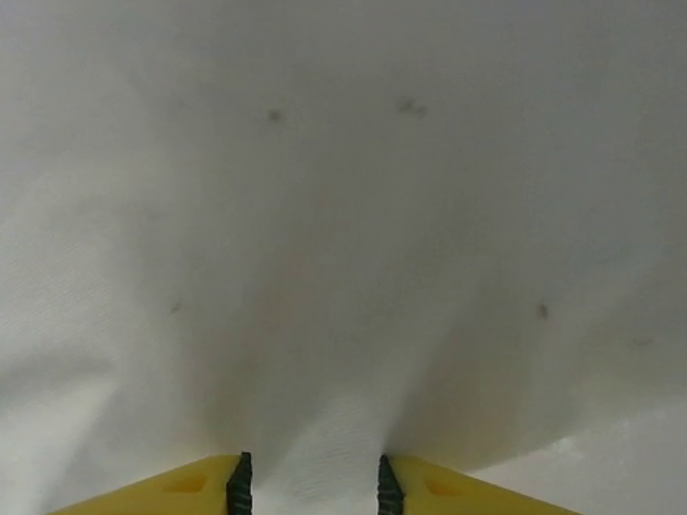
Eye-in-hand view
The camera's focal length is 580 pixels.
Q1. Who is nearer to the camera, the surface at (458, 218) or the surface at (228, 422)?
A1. The surface at (458, 218)

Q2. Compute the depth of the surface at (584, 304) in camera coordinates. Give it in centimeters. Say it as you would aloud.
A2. Nine centimetres

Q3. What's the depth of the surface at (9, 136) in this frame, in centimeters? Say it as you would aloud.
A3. Ten centimetres

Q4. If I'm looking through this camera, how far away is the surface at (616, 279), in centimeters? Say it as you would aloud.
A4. Nine centimetres

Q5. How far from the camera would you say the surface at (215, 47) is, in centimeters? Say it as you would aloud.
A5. Nine centimetres

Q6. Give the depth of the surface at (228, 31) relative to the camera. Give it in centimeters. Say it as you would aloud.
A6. Nine centimetres

